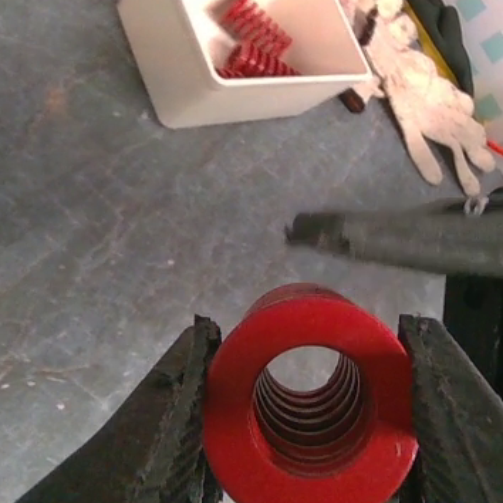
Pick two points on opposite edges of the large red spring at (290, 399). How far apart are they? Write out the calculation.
Real span ≈ 2.9 cm
Edge pixels: (206, 399), (409, 399)
Span in pixels = 409 - 206 = 203 px
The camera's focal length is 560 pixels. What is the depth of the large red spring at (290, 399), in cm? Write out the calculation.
Depth = focal length * real span / span in pixels = 560 * 2.9 / 203 = 8.0 cm
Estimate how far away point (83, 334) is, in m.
0.272
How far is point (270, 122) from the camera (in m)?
0.423
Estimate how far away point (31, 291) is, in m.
0.265
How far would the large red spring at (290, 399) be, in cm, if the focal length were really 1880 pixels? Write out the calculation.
Depth = focal length * real span / span in pixels = 1880 * 2.9 / 203 = 26.9 cm
